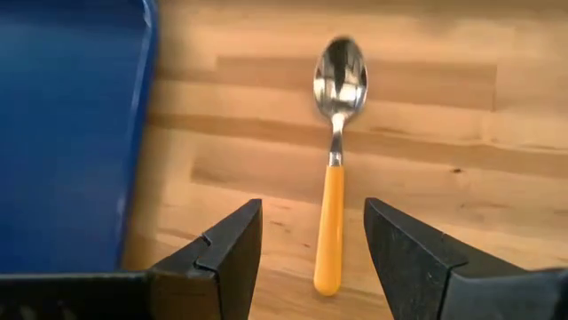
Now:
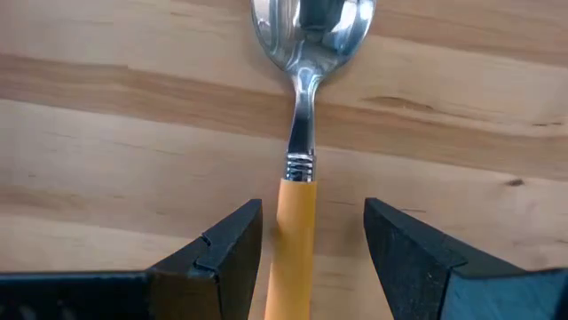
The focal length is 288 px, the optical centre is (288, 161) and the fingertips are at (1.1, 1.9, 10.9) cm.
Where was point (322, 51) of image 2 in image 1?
[345, 107]
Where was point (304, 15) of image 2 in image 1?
[336, 91]
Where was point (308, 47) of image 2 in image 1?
[338, 105]
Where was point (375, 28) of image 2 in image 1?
[371, 96]
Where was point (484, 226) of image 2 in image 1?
[440, 196]
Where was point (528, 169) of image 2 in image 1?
[463, 163]
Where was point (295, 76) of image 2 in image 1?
[333, 119]
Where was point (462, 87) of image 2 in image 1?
[420, 121]
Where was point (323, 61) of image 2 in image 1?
[346, 112]
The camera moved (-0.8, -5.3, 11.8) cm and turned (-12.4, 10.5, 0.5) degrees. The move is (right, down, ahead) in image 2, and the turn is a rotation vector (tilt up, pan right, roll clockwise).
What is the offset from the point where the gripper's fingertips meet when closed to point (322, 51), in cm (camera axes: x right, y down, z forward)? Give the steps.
In image 1: (345, 107)
Lens distortion: small
With the camera's turn undone = (345, 107) rotated by (12.4, -10.5, -0.5) degrees = (293, 40)
Disparity in x = 293 - 322 = -29 px
Pixels from centre = 293 - 288 = 5 px
Depth = (focal length × move right - pixels from centre × move ahead) / disparity = (288 × (-0.8) - 5 × 11.8) / (-29) = (-230.4 - 59) / (-29) = -289.4 / (-29) = 10.0 cm
Right of the camera = (x - centre x) × depth / focal length = (322 - 288) × 10.0 / 288 = 1.2 cm
Down from the camera = (y - centre y) × depth / focal length = (51 - 161) × 10.0 / 288 = -3.8 cm
From the fingertips = (right, down, depth) - fingertips = (1.2, -3.8, 10.0) - (1.1, 1.9, 10.9) = (0.1, -5.7, -0.9) cm
Between the fingers? no
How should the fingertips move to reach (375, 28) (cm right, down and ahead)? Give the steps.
In image 1: (371, 96)
Lens distortion: small
With the camera's turn undone = (371, 96) rotated by (12.4, -10.5, -0.5) degrees = (319, 29)
Disparity in x = 319 - 375 = -56 px
Pixels from centre = 319 - 288 = 31 px
Depth = (focal length × move right - pixels from centre × move ahead) / disparity = (288 × (-0.8) - 31 × 11.8) / (-56) = (-230.4 - 365.8) / (-56) = -596.2 / (-56) = 10.6 cm
Right of the camera = (x - centre x) × depth / focal length = (375 - 288) × 10.6 / 288 = 3.2 cm
Down from the camera = (y - centre y) × depth / focal length = (28 - 161) × 10.6 / 288 = -4.9 cm
From the fingertips = (right, down, depth) - fingertips = (3.2, -4.9, 10.6) - (1.1, 1.9, 10.9) = (2.1, -6.8, -0.3) cm
Between the fingers? no
